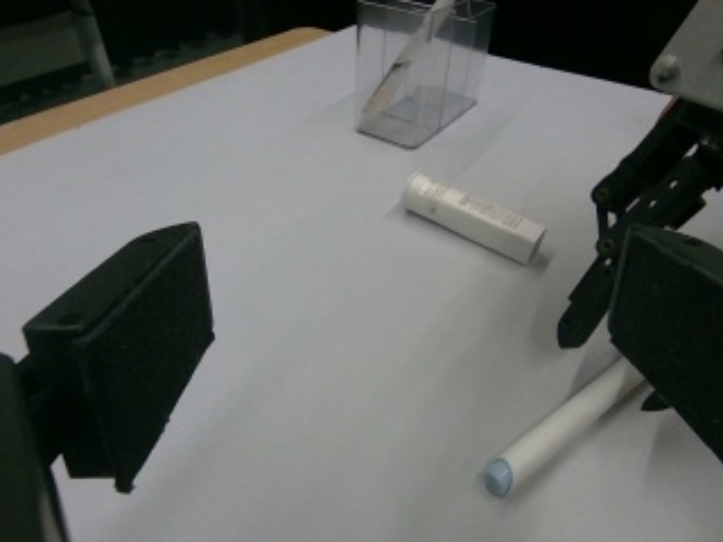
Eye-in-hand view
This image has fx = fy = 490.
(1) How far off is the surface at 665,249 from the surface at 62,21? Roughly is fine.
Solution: ~204 cm.
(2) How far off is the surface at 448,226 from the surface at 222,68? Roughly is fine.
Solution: ~39 cm.
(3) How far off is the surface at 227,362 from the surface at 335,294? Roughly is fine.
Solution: ~7 cm.
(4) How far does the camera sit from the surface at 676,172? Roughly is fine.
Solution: ~19 cm.
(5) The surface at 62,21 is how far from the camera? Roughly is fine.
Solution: ~163 cm.
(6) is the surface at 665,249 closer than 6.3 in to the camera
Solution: Yes.
